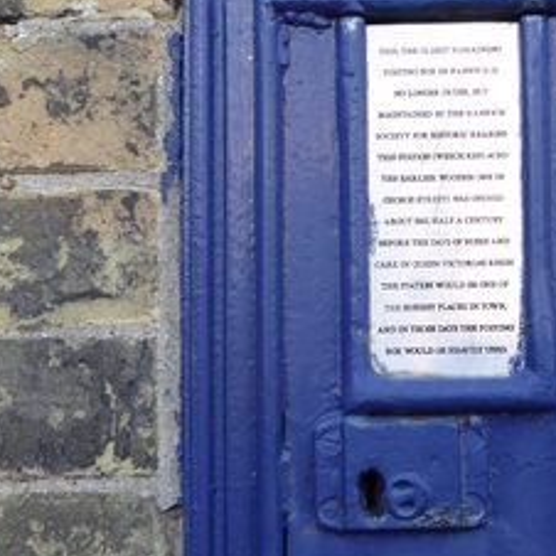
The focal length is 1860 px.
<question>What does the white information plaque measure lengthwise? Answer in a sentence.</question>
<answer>End to end, the white information plaque spans about 17.6cm.</answer>
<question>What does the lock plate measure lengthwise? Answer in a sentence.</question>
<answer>End to end, the lock plate spans about 8.4cm.</answer>
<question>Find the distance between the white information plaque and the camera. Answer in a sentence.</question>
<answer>Seen from the camera, the white information plaque lies at a depth of 92.9cm.</answer>
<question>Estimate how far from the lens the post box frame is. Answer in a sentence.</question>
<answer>Relative to the camera, the post box frame sits at a depth of 93.3cm.</answer>
